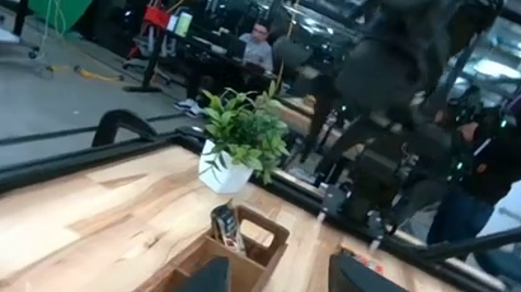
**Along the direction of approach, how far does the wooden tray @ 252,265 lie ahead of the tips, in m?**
Around 0.258 metres.

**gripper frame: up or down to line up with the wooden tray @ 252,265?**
Down.

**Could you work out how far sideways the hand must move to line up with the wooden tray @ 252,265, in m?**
Left by 0.004 metres.

